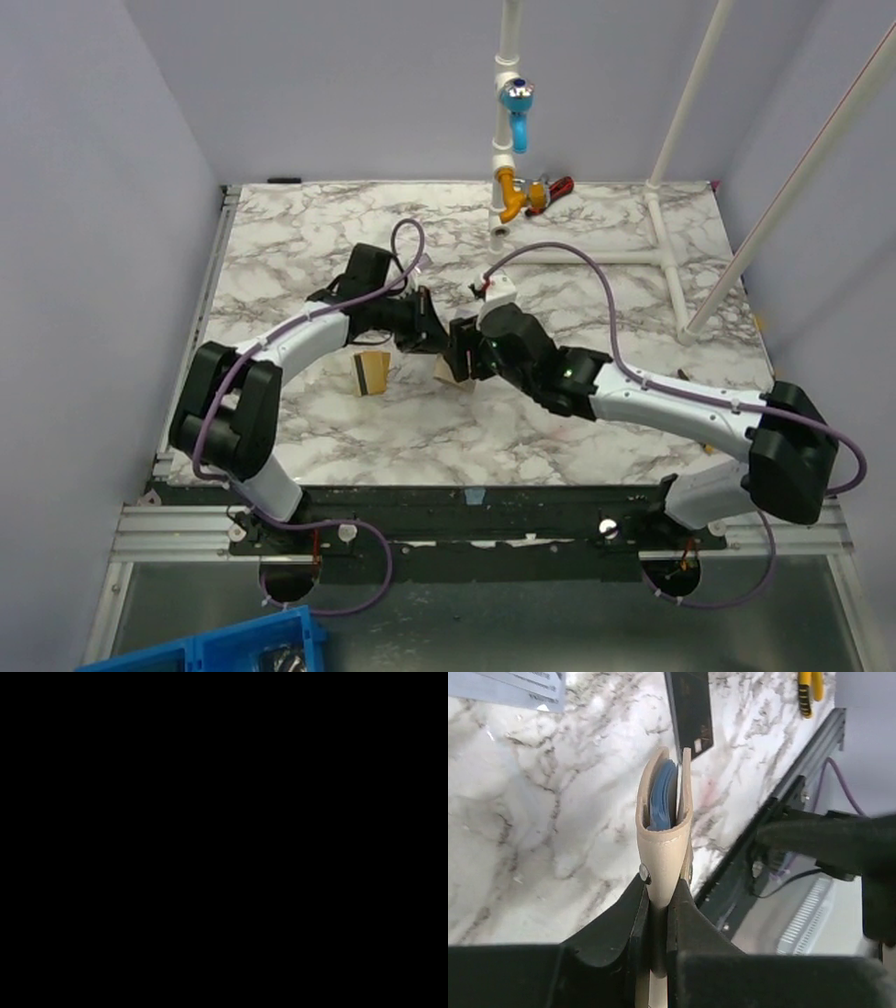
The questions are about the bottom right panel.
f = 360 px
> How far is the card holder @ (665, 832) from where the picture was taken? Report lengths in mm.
I'd say 100 mm.
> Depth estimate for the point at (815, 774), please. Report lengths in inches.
Somewhere near 25.7 in.
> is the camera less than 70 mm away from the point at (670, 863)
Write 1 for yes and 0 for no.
0
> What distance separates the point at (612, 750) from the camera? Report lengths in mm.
I'd estimate 251 mm.
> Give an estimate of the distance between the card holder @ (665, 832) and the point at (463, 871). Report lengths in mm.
roughly 141 mm
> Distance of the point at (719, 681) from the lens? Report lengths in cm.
It's 33.7 cm away.
